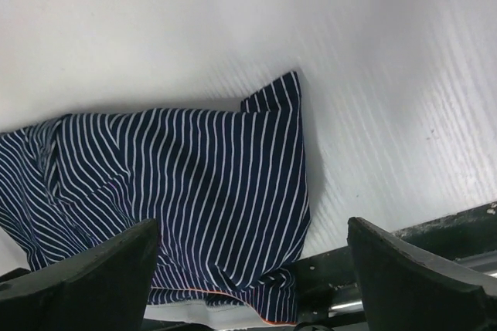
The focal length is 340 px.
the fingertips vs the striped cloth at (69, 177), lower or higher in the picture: Lower.
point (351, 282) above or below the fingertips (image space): Below.
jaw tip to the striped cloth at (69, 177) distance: 171 mm.
